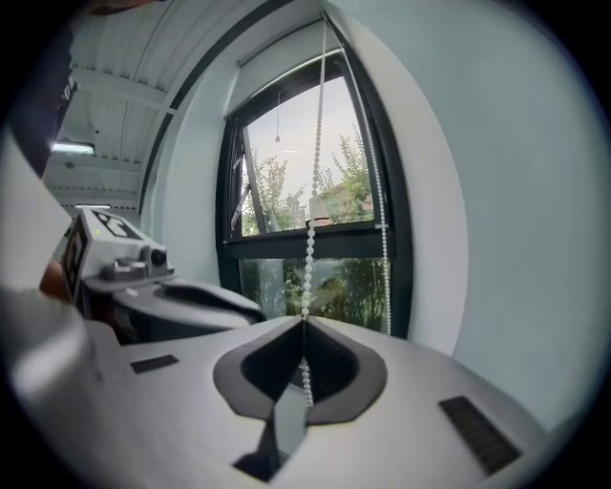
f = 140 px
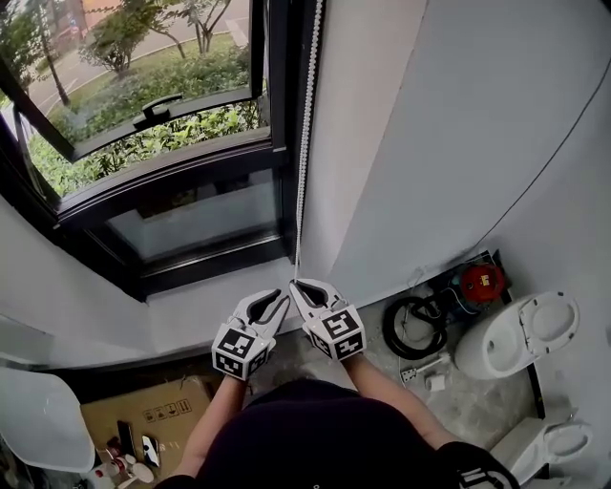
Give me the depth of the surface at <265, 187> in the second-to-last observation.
It's roughly 76.3 centimeters from the lens.

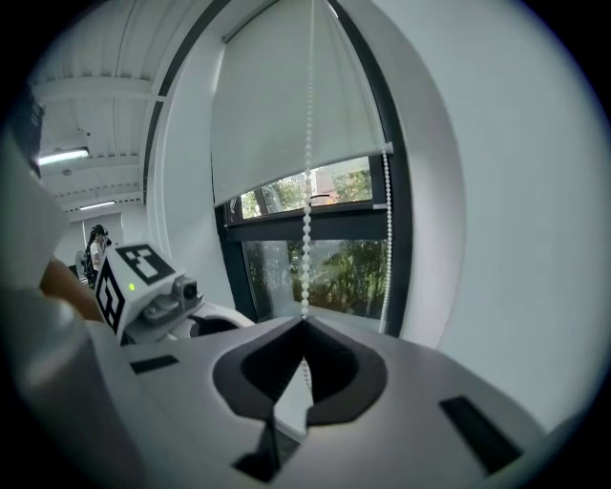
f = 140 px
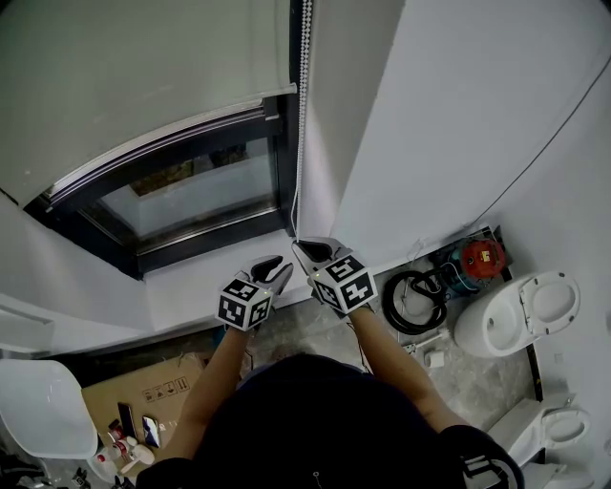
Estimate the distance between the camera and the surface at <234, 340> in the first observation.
Somewhere near 6.3 centimeters.

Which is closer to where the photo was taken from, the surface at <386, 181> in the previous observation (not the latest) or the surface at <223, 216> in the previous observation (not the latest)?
The surface at <386, 181> in the previous observation (not the latest), it seems.

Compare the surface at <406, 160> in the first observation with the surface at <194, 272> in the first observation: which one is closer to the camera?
The surface at <406, 160> in the first observation is in front.

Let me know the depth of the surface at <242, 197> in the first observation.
Its depth is about 76.5 centimeters.

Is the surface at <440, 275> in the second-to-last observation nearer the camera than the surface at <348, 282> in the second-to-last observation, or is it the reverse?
the surface at <440, 275> in the second-to-last observation

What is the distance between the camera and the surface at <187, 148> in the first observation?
Roughly 49.1 centimeters.

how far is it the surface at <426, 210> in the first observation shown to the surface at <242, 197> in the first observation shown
Close to 84.0 centimeters.

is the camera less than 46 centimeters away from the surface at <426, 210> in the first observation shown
Yes

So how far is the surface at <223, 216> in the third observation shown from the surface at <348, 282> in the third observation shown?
They're about 68.0 centimeters apart.

